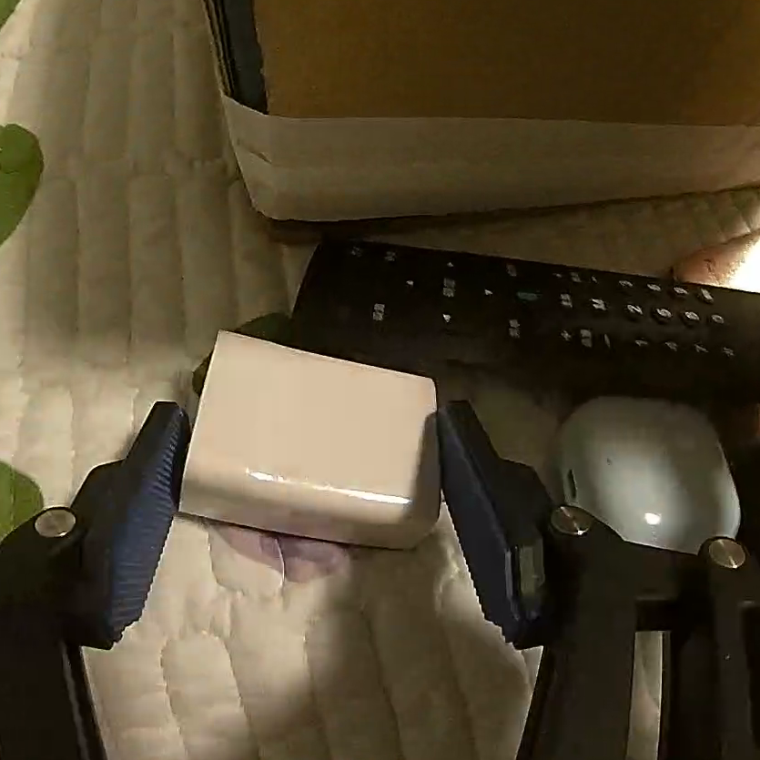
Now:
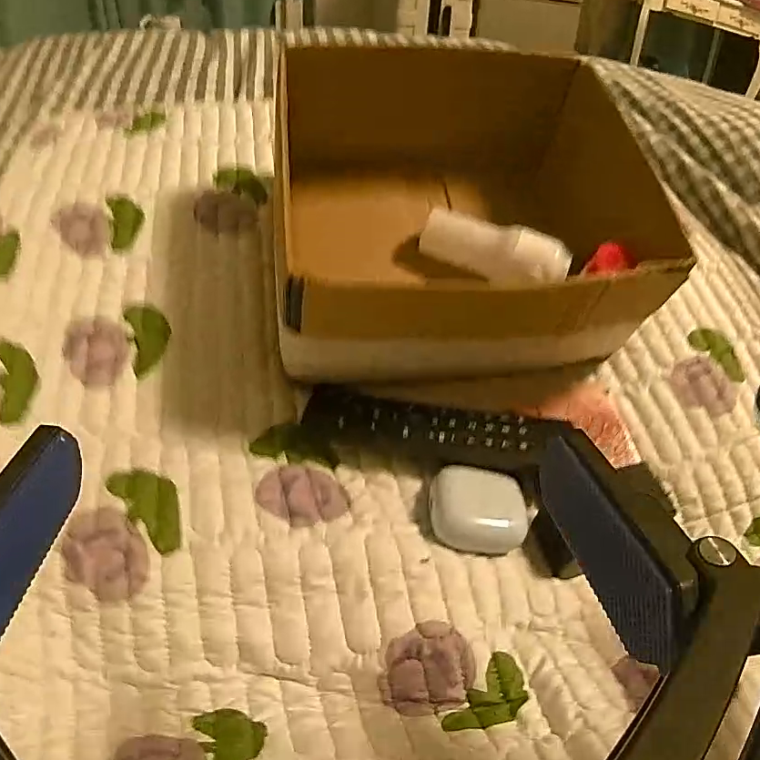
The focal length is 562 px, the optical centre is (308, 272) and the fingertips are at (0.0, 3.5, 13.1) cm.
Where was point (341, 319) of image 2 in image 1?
[344, 64]
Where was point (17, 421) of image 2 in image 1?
out of view
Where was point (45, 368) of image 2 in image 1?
out of view
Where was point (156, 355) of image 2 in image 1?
[16, 211]
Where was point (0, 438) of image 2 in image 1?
out of view
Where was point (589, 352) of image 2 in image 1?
[750, 173]
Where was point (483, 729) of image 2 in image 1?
out of view
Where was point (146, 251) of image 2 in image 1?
[20, 41]
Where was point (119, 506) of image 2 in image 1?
out of view
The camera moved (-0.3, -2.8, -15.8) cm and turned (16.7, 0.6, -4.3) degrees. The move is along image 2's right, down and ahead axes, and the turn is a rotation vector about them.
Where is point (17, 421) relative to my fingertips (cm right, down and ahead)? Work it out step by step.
Same point in image 1: out of view, so can't triangulate
Estimated depth ≈ 24.7 cm
Right of the camera ≈ -14.6 cm
Down from the camera ≈ 7.5 cm
Offset = (right, down, depth) − fingertips = (-14.6, 7.5, 24.7) − (0.0, 3.5, 13.1) = (-14.6, 4.0, 11.6) cm
Between the fingers? no
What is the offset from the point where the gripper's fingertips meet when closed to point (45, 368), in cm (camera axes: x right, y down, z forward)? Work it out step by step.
Same point in image 1: out of view, so can't triangulate
Estimated depth ≈ 27.9 cm
Right of the camera ≈ -14.3 cm
Down from the camera ≈ 5.2 cm
Offset = (right, down, depth) − fingertips = (-14.3, 5.2, 27.9) − (0.0, 3.5, 13.1) = (-14.3, 1.7, 14.8) cm
Between the fingers? no
